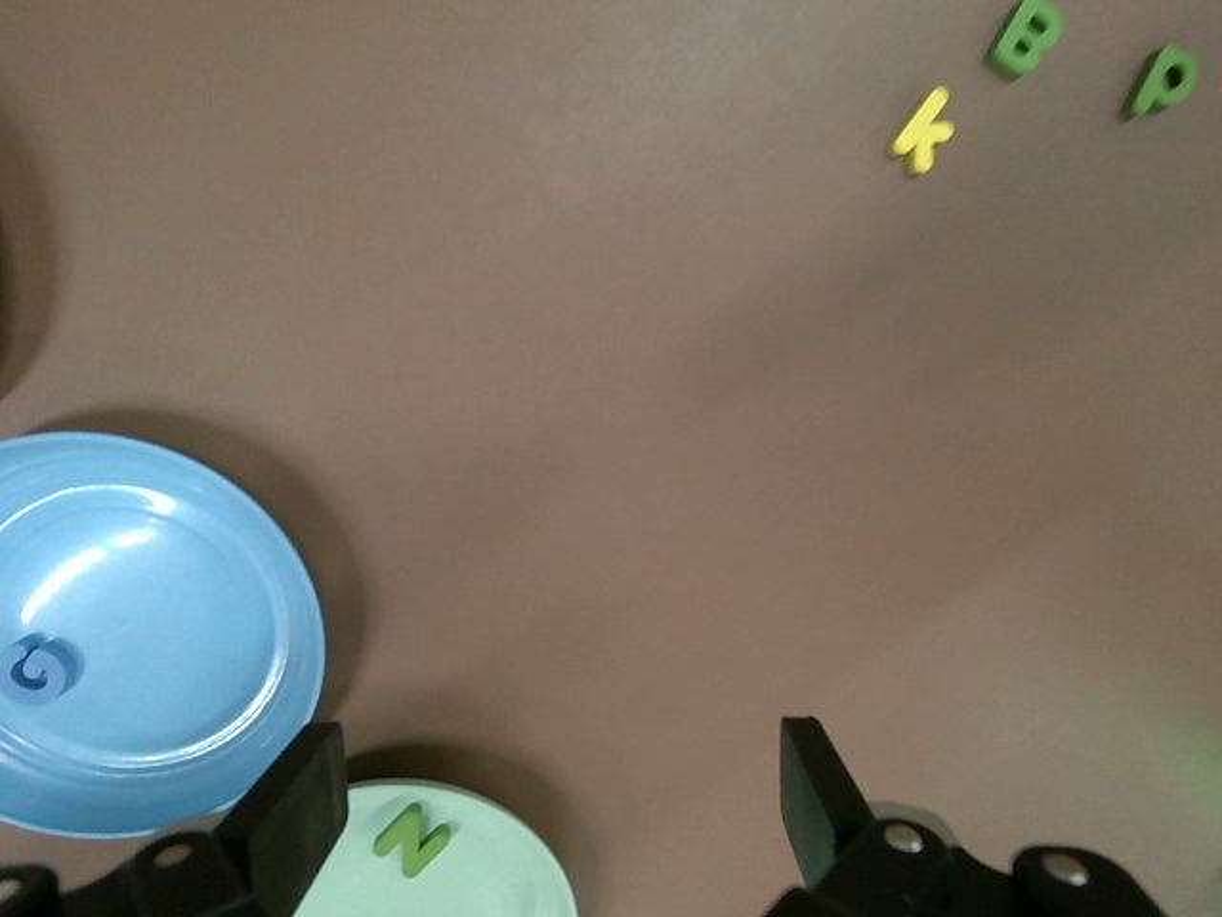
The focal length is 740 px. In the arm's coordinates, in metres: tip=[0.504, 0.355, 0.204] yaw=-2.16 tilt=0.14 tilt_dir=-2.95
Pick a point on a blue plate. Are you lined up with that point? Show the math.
Blue plate: at (163, 619)
Going straight down, the gripper lands at: (548, 492)
Error right in the image ≈ -0.188 m
Error up in the image ≈ -0.056 m
Image right, in the arm's axes = (cos(yaw), sin(yaw)) = (cos(-2.16), sin(-2.16)) = (-0.556, -0.831)
Image up, in the arm's axes = (-sin(yaw), cos(yaw)) = (0.831, -0.556)
Move = error right × image right + error up × image up = -0.188 × (-0.556, -0.831) + (-0.056) × (0.831, -0.556) = (0.058, 0.187) m
New position = tip + move = (0.504, 0.355) + (0.058, 0.187) = (0.562, 0.542) m
Length of the move = √(0.058² + 0.187²) = 0.196 m
Lined up (within 0.02 m)? 0.196 ≥ 0.02, so no
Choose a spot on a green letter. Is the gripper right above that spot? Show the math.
Green letter: at (1165, 85)
Going straight down, the gripper lands at: (548, 492)
Error right in the image ≈ 0.312 m
Error up in the image ≈ 0.196 m
Image right, in the arm's axes = (cos(yaw), sin(yaw)) = (cos(-2.16), sin(-2.16)) = (-0.556, -0.831)
Image up, in the arm's axes = (-sin(yaw), cos(yaw)) = (0.831, -0.556)
Move = error right × image right + error up × image up = 0.312 × (-0.556, -0.831) + 0.196 × (0.831, -0.556) = (-0.011, -0.368) m
New position = tip + move = (0.504, 0.355) + (-0.011, -0.368) = (0.493, -0.013) m
Length of the move = √((-0.011)² + (-0.368)²) = 0.368 m
Lined up (within 0.02 m)? 0.368 ≥ 0.02, so no
